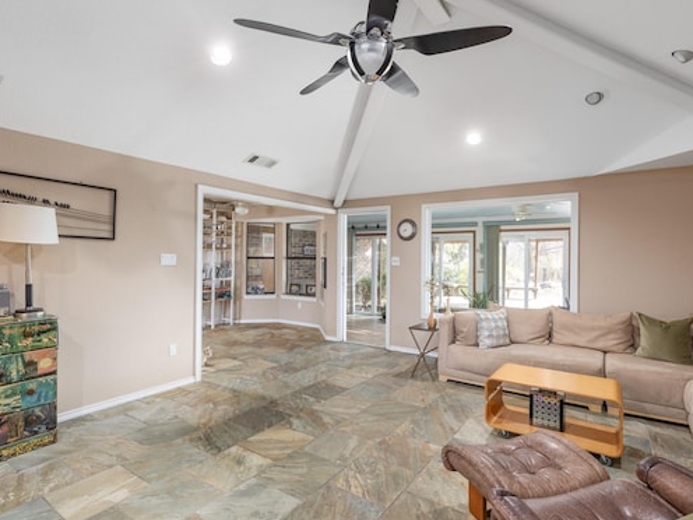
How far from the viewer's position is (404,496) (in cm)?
221

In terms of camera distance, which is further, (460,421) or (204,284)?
(204,284)

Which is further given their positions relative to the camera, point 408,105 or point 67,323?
point 408,105

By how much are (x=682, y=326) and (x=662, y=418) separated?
2.99ft

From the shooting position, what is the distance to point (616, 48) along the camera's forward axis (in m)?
2.59

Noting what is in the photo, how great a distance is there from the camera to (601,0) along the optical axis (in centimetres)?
218

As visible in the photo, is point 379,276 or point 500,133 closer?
point 500,133

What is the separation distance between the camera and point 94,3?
2.42 m

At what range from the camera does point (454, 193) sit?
17.4 feet

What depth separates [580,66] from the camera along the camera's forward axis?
3.06 m

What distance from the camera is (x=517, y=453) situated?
201 centimetres

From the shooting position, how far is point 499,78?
3370mm

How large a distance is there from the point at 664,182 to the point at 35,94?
19.2 ft

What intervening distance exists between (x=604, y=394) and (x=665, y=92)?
229 centimetres

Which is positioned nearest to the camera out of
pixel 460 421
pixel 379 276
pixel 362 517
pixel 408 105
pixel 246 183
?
pixel 362 517

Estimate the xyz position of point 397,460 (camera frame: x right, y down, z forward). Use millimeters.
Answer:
(356, 1400, 2616)

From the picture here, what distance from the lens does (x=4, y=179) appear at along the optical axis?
2.93 metres

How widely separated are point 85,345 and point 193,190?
1871 millimetres

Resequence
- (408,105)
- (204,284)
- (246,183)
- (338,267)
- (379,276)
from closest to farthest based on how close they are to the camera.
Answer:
(408,105)
(246,183)
(338,267)
(204,284)
(379,276)

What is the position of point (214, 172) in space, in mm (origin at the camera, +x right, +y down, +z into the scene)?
(-1536, -1014, 4398)

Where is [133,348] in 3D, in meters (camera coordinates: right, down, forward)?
(-2.11, 0.88, 3.73)

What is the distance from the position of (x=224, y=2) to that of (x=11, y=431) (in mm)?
3331

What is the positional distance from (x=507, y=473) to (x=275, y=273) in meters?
6.94
